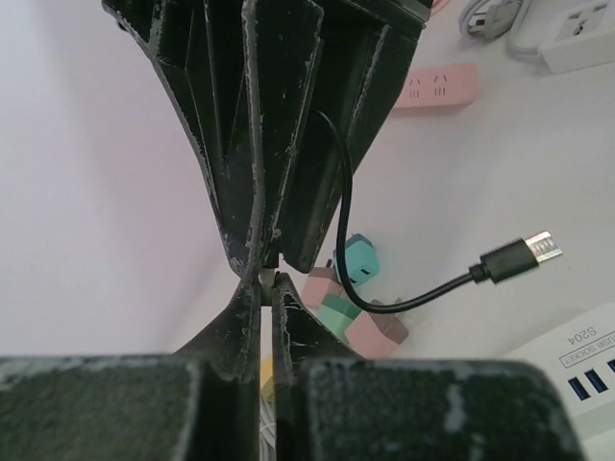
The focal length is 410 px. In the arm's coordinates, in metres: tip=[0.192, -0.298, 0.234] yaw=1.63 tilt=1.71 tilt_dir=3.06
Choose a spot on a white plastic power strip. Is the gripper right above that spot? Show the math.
White plastic power strip: pixel (608, 31)
Spot straight below the gripper: (540, 460)
Offset right in the image ≈ 0.208 m
Offset up in the image ≈ 0.259 m
Image right, in the arm's axes = (cos(yaw), sin(yaw)) = (cos(1.63), sin(1.63)) = (-0.059, 0.998)
Image up, in the arm's axes = (-sin(yaw), cos(yaw)) = (-0.998, -0.059)
Move = offset right × image right + offset up × image up = 0.208 × (-0.059, 0.998) + 0.259 × (-0.998, -0.059) = (-0.271, 0.192) m
Target = tip + move = (0.192, -0.298) + (-0.271, 0.192) = (-0.079, -0.106) m
Length of the move = √((-0.271)² + 0.192²) = 0.332 m
Lined up (within 0.02 m)? 0.332 ≥ 0.02, so no
